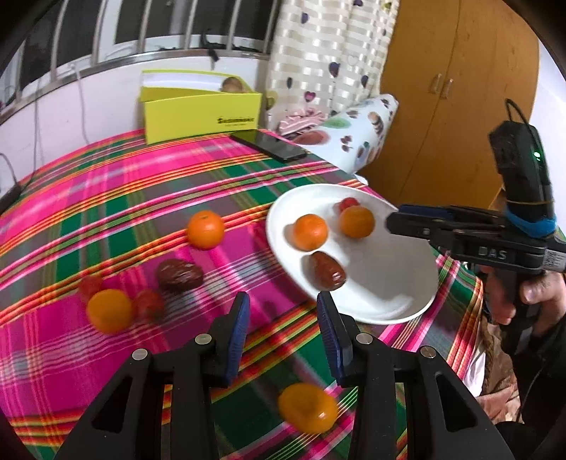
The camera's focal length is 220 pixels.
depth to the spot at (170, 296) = 15.7 centimeters
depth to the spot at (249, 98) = 42.1 centimeters
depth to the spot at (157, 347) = 12.6 centimeters
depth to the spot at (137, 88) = 39.1 centimeters
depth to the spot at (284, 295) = 17.9 centimeters
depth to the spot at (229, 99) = 39.5 centimeters
